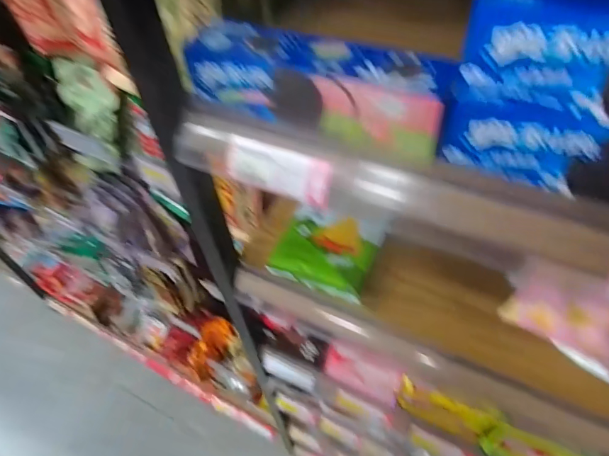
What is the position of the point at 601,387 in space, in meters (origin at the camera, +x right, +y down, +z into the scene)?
(0.360, 0.194, 0.508)

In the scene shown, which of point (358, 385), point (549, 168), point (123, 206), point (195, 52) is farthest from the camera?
point (123, 206)

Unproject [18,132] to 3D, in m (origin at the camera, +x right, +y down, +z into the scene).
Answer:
(-0.549, -0.185, 0.804)

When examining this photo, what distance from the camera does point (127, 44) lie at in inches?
12.17

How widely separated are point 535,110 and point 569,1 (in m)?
0.056

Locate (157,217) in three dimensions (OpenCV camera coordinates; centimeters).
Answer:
(-37.1, -2.6, 105.4)

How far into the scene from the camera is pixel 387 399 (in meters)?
0.652

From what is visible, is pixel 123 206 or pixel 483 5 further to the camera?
pixel 123 206

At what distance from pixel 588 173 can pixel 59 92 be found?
2.961 feet

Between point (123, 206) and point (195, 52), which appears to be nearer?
point (195, 52)

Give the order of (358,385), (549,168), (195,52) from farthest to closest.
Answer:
1. (358,385)
2. (195,52)
3. (549,168)

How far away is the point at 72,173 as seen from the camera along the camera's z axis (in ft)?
3.768

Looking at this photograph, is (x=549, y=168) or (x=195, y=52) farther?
(x=195, y=52)

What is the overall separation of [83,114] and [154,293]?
2.411 ft

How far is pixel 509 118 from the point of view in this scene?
0.833 feet

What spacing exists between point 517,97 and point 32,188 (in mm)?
1284

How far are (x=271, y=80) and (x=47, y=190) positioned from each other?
44.37 inches

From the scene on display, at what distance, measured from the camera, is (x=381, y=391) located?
2.152ft

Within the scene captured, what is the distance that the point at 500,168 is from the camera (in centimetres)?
27.9

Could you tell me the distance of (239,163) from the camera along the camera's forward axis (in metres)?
0.352

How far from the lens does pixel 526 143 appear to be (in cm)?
25.7

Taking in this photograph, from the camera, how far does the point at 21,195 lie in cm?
119.3

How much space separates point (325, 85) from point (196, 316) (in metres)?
1.194
